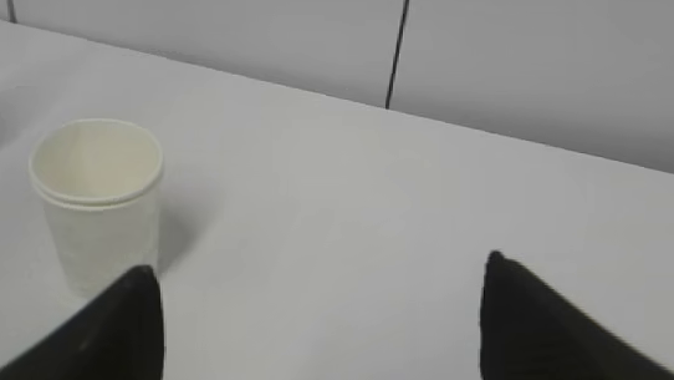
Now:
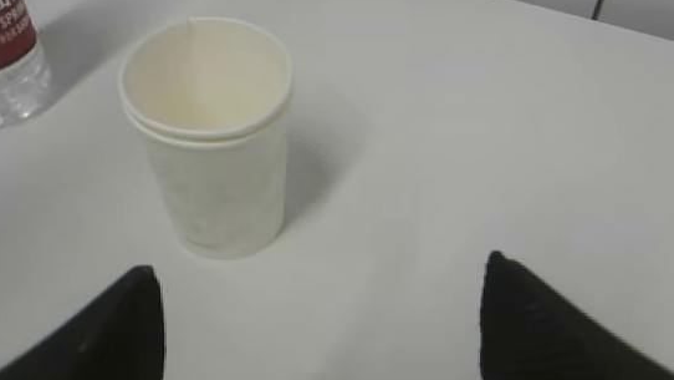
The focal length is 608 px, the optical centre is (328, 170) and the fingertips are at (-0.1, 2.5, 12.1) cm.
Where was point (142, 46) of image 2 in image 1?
[45, 139]
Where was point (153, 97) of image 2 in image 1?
[55, 176]
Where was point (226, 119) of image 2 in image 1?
[112, 190]
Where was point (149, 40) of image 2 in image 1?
[49, 135]
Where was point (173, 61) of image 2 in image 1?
[68, 149]
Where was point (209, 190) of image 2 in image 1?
[103, 241]
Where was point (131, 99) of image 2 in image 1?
[39, 176]
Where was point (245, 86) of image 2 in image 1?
[124, 166]
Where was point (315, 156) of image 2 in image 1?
[180, 218]
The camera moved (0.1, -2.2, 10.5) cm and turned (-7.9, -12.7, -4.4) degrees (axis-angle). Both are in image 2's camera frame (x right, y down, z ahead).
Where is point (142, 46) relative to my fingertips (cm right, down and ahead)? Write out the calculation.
In image 1: (45, 139)
Lens distortion: small
Without the rotation = (45, 139) rotated by (7.9, 12.7, 4.4) degrees = (198, 43)
Disparity in x = 198 − 142 = 56 px
Pixels from centre = 198 − 328 = -130 px
Depth = (focal length × move right − pixels from centre × move ahead) / disparity = (608 × 0.1 − (-130) × 10.5) / 56 = (60.8 − (-1365)) / 56 = 1425.8 / 56 = 25.5 cm
Right of the camera = (x − centre x) × depth / focal length = (142 − 328) × 25.5 / 608 = -7.8 cm
Down from the camera = (y − centre y) × depth / focal length = (46 − 170) × 25.5 / 608 = -5.2 cm
Offset = (right, down, depth) − fingertips = (-7.8, -5.2, 25.5) − (-0.1, 2.5, 12.1) = (-7.7, -7.7, 13.4) cm
Is that point where the fingertips would close? no
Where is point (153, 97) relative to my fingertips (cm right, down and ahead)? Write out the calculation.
In image 1: (55, 176)
Lens distortion: too large to triangulate
Depth by eye ≈ 24.6 cm
Right of the camera = (x − centre x) × depth / focal length = (153 − 328) × 24.6 / 608 = -7.1 cm
Down from the camera = (y − centre y) × depth / focal length = (97 − 170) × 24.6 / 608 = -3.0 cm
Offset = (right, down, depth) − fingertips = (-7.1, -3.0, 24.6) − (-0.1, 2.5, 12.1) = (-7.0, -5.5, 12.5) cm
Is that point where the fingertips would close? no
